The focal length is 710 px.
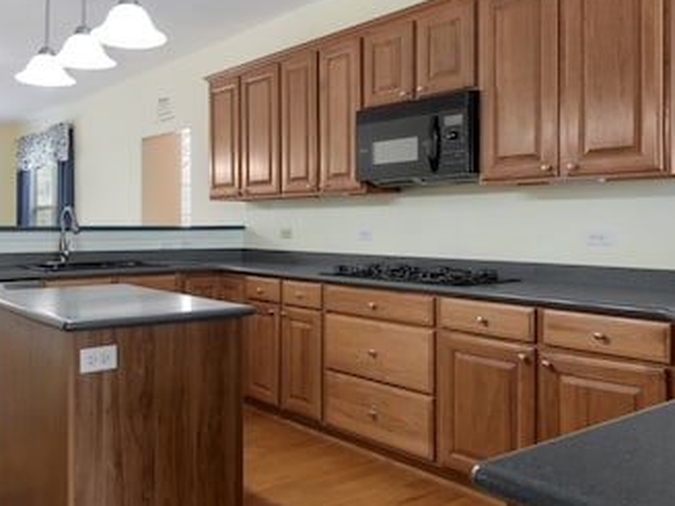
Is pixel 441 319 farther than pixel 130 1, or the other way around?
pixel 441 319

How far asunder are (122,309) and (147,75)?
16.1 ft

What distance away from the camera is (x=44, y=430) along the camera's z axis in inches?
79.5

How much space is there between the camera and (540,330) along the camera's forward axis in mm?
2845

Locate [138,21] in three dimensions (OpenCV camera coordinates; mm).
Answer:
(-671, -780, 2337)

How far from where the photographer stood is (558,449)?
0.89m

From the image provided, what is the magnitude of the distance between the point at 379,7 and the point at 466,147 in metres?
1.34

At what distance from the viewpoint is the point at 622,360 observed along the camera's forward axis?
2.63 m

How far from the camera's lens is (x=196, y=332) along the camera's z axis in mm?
2141

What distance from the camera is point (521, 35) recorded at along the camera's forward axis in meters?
3.25

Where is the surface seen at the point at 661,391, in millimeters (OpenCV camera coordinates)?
(1059, 463, 2530)

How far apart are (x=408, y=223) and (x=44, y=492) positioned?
2.62 meters

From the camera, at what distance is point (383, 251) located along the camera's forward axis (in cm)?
429

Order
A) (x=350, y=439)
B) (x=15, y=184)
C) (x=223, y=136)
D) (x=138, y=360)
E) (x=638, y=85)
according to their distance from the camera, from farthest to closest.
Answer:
(x=15, y=184), (x=223, y=136), (x=350, y=439), (x=638, y=85), (x=138, y=360)

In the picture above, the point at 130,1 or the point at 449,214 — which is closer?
the point at 130,1

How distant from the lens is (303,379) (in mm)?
3855

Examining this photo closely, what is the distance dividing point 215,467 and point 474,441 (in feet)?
4.16

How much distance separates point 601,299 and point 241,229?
3.08 m

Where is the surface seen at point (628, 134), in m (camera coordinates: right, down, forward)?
(1.10, -0.45, 2.92)

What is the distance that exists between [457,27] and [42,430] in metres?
2.59

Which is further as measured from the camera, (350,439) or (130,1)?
(350,439)

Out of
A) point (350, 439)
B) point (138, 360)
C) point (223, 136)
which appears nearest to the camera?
point (138, 360)

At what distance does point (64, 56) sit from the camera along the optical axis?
8.29 feet
